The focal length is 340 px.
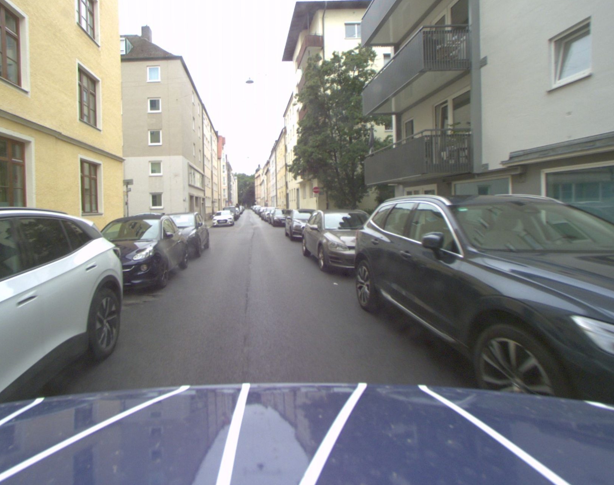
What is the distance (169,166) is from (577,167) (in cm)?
2683

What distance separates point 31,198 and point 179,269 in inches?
174

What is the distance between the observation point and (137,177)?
2726 centimetres

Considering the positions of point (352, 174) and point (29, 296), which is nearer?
point (29, 296)

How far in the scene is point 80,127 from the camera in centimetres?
1041

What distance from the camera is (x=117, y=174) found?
13.8m

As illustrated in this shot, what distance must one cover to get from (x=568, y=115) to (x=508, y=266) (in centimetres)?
489

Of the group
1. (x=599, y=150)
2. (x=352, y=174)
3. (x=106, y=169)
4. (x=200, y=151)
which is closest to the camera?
(x=599, y=150)

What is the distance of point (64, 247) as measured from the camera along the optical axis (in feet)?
10.1

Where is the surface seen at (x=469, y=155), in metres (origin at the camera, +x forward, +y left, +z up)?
(9.70, -4.08, 2.32)

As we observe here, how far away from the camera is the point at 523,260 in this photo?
4425 mm

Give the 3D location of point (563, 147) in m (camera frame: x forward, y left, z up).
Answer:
(7.57, -4.87, 1.89)

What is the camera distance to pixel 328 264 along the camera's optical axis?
785 centimetres

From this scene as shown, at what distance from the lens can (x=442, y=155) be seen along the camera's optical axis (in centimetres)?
1213

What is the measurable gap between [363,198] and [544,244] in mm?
23025

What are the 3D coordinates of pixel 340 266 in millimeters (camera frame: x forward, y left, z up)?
(7715, -618, -496)

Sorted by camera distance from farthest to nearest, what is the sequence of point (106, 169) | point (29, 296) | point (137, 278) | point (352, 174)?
point (352, 174) > point (106, 169) > point (137, 278) > point (29, 296)

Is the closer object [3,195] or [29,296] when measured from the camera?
[29,296]

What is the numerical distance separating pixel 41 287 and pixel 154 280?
12.6 ft

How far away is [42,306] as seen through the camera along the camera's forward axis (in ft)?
7.70

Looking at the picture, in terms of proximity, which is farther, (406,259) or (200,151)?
(200,151)

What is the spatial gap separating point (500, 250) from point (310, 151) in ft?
71.9

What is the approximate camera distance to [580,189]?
7.64 metres
